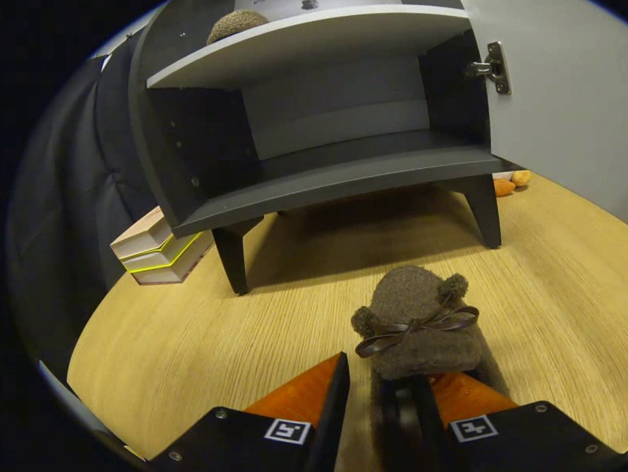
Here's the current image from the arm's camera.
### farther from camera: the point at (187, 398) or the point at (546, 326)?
The point at (187, 398)

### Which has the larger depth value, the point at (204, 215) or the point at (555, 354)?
The point at (204, 215)

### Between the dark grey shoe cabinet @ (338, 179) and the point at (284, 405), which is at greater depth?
The dark grey shoe cabinet @ (338, 179)

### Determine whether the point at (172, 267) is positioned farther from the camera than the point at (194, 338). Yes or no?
Yes

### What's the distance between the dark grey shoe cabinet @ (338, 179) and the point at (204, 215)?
13.6 cm

